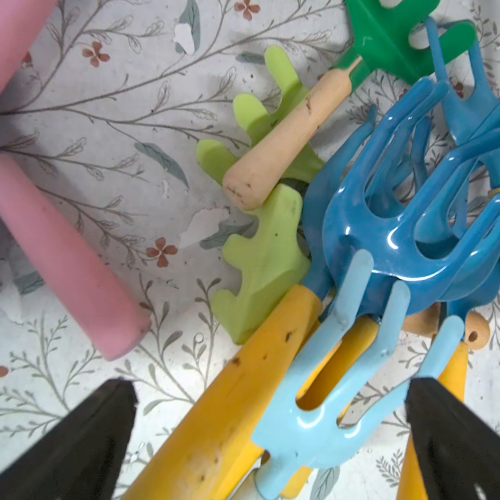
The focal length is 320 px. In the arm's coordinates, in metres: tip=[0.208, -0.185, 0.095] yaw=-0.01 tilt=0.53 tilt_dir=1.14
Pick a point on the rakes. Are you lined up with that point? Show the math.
Rakes: pixel (402, 209)
Spot straight below the gripper: (256, 345)
Gap right in the image ≈ 0.072 m
Gap up in the image ≈ 0.054 m
Image right, in the arm's axes = (cos(yaw), sin(yaw)) = (cos(-0.01), sin(-0.01)) = (1.000, -0.010)
Image up, in the arm's axes = (-sin(yaw), cos(yaw)) = (0.010, 1.000)
Move = gap right · image right + gap up · image up = 0.072 · (1.000, -0.010) + 0.054 · (0.010, 1.000) = (0.073, 0.053) m
Goal = tip + move = (0.208, -0.185) + (0.073, 0.053) = (0.281, -0.132) m
Length of the move = √(0.073² + 0.053²) = 0.090 m
Lined up (within 0.02 m)? 0.090 ≥ 0.02, so no
